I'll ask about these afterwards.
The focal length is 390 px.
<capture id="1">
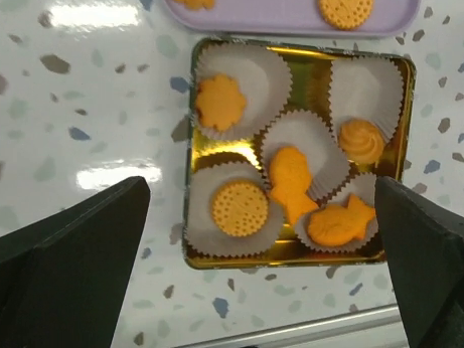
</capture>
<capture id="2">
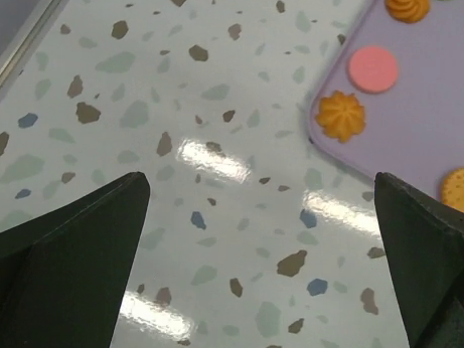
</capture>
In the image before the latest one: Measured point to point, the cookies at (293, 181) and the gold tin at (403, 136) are 4 inches apart.
